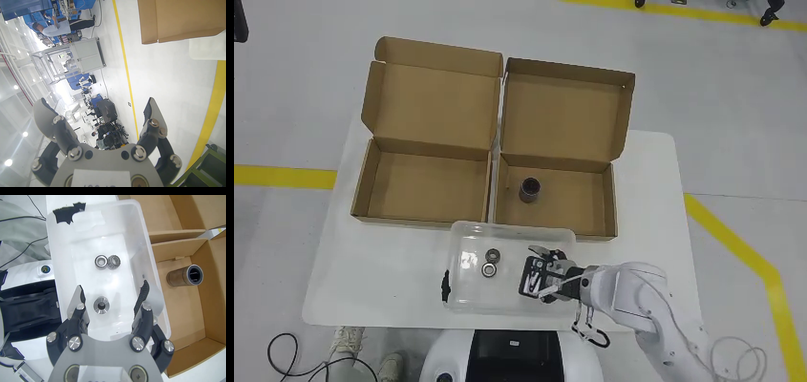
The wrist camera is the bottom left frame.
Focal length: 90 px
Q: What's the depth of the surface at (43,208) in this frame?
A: 88.7 centimeters, roughly.
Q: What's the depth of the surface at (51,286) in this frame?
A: 55.2 centimeters, roughly.
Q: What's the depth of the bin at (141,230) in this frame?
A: 17.8 centimeters, roughly.
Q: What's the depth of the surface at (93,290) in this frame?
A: 25.0 centimeters, roughly.
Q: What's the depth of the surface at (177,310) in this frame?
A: 25.5 centimeters, roughly.
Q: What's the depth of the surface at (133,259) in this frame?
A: 24.3 centimeters, roughly.
